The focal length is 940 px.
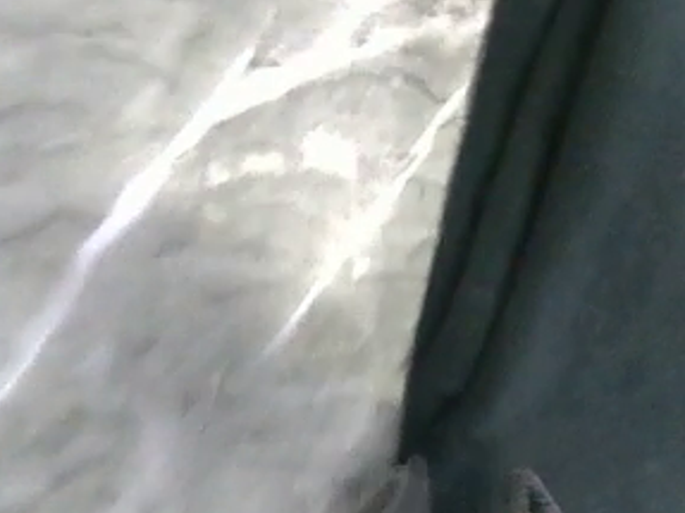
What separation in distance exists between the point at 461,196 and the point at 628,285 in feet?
0.111

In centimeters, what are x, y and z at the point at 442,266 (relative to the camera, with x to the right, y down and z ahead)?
(1.6, 0.2, 14.9)

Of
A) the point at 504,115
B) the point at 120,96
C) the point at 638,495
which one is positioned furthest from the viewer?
the point at 638,495

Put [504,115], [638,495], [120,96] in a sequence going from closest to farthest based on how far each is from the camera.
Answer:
[120,96] < [504,115] < [638,495]

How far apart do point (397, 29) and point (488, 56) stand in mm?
15

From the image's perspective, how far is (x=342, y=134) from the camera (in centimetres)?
13.4

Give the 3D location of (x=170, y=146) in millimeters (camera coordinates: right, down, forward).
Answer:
(-21, -13, 124)

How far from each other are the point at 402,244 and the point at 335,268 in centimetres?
1.1

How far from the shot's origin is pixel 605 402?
16.1 cm

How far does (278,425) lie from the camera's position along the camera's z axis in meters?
0.147

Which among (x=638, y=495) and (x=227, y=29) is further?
(x=638, y=495)

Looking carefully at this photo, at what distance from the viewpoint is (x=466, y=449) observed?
156 millimetres

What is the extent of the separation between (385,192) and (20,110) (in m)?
0.050

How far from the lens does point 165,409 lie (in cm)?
13.7

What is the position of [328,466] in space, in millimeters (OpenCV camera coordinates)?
(-2, 35, 155)

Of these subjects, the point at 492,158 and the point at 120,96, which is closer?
the point at 120,96

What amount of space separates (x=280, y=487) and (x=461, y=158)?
60 mm

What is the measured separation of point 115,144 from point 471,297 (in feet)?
0.193

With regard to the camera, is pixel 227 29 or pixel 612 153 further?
pixel 612 153

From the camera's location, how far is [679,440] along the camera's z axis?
17.4cm

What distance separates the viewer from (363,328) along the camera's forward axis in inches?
5.83

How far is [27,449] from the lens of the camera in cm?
13.0

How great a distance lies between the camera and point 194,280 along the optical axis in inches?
5.20
